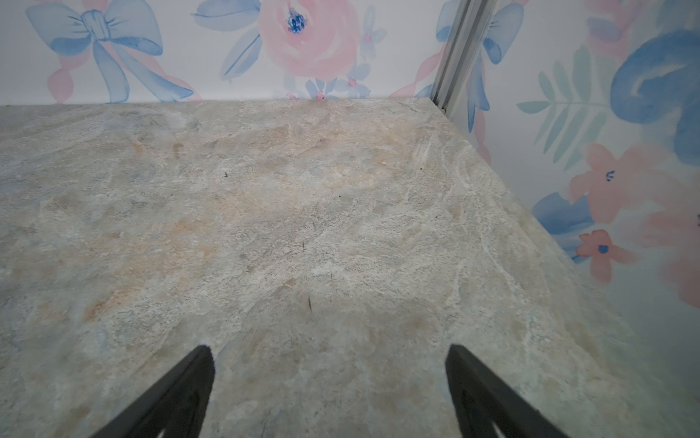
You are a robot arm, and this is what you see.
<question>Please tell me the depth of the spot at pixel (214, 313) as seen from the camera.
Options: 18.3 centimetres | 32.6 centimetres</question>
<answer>18.3 centimetres</answer>
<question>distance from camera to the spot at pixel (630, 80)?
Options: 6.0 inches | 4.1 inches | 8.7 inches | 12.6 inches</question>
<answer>8.7 inches</answer>
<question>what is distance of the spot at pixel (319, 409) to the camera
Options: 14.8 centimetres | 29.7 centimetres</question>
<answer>14.8 centimetres</answer>
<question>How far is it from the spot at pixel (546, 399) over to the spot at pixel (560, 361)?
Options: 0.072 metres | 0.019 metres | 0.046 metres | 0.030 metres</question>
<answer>0.030 metres</answer>
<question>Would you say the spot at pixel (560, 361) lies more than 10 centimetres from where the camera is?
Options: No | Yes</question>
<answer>Yes</answer>
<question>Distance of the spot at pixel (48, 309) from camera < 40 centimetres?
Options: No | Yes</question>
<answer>Yes</answer>
